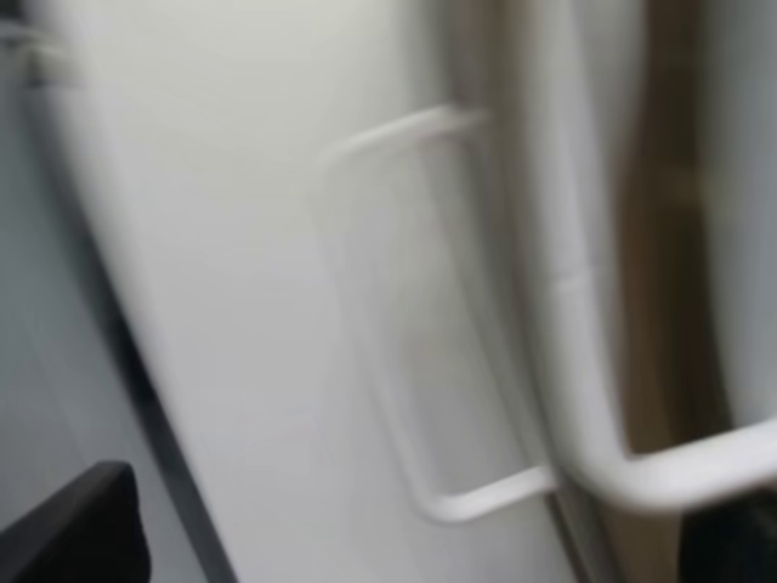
Are my finger tips less than 300mm off from the white handle located at (384, 142)? Write 1 for yes and 0 for no. 1
